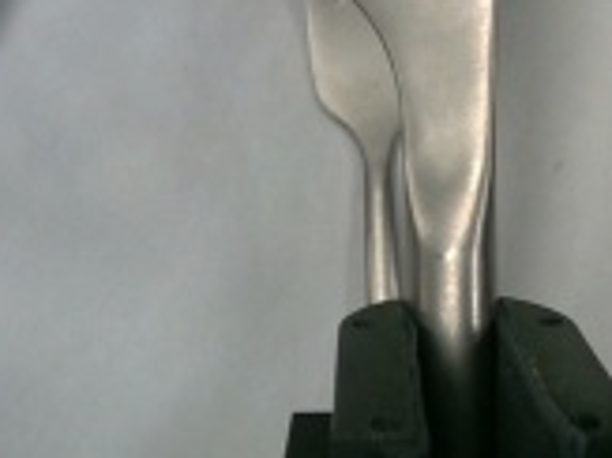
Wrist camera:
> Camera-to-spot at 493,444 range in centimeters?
Around 8.4cm.
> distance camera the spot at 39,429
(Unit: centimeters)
Around 14.7cm.
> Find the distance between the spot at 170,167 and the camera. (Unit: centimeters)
Around 15.6cm.
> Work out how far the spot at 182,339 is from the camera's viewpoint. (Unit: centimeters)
Around 14.8cm.
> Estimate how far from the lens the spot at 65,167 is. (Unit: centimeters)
Around 15.8cm.
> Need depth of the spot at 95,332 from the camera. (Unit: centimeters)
Around 15.0cm.
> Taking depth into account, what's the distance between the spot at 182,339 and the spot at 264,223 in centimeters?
Around 2.6cm.
